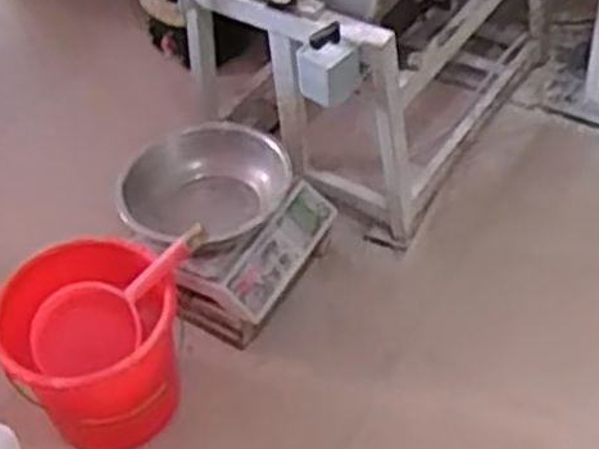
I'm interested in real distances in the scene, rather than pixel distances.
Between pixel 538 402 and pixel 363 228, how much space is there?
52.0 cm

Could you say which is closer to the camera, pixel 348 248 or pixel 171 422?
pixel 171 422

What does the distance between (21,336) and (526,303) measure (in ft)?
3.363

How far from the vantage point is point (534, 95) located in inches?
96.57

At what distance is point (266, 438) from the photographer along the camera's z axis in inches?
72.71

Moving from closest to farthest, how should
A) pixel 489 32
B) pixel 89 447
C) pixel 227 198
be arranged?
1. pixel 89 447
2. pixel 227 198
3. pixel 489 32

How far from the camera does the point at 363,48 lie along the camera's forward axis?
5.829ft

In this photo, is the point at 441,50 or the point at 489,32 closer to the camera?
the point at 441,50

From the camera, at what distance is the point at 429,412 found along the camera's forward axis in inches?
74.23

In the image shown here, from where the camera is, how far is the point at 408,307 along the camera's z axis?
205.1cm

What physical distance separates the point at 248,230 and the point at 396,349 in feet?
1.327

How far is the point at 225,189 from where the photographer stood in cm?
198.2

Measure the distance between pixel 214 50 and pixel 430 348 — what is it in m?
1.000

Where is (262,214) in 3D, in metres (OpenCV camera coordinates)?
(-0.073, -0.019, 1.892)

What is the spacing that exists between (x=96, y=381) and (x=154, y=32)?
4.182ft

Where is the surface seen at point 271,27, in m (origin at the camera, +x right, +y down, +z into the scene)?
(-0.056, -0.391, 1.889)

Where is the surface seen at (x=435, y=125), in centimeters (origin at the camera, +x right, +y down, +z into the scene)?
(35.4, -25.9, 248.9)

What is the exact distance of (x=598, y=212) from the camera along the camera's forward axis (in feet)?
7.234

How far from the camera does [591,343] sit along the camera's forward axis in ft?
6.296

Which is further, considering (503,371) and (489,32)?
(489,32)

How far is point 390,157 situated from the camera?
6.476 ft

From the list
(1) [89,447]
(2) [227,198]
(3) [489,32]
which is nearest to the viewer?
(1) [89,447]

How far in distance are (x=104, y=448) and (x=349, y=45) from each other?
0.863 meters
